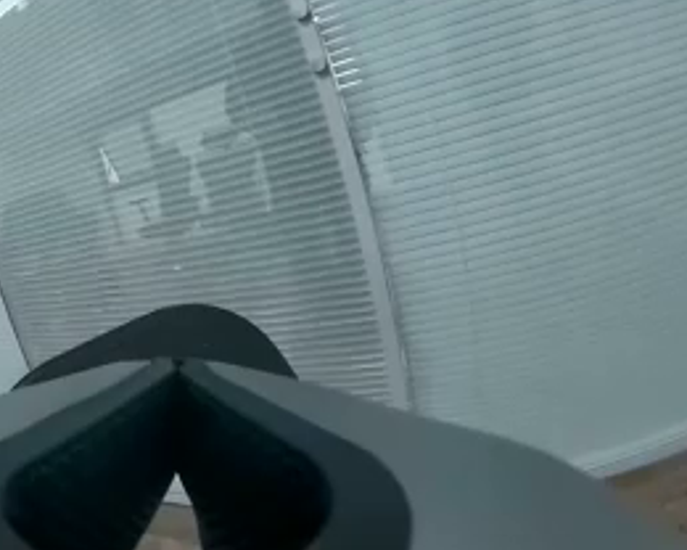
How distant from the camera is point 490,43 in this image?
681mm

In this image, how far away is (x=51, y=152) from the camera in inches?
31.31

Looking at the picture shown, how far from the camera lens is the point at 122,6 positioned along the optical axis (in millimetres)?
653

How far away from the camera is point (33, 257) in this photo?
927mm

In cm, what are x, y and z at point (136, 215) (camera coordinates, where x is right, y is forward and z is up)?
(-48.2, 85.1, 12.7)

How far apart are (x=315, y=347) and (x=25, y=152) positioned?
36.00 inches

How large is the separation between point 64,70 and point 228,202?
540 millimetres

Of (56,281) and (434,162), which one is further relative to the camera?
(56,281)

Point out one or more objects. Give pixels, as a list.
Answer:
- backrest [173,339]

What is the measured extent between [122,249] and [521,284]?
2.946 feet

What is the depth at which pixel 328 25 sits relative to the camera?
673 millimetres

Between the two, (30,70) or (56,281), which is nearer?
(30,70)

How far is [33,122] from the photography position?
763 mm

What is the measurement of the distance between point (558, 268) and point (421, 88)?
0.446 metres

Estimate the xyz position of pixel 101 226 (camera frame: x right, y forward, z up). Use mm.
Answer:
(-592, 867, 101)

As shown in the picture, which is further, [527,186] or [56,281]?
[56,281]

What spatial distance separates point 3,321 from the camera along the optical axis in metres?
1.043

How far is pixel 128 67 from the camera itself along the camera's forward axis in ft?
2.334
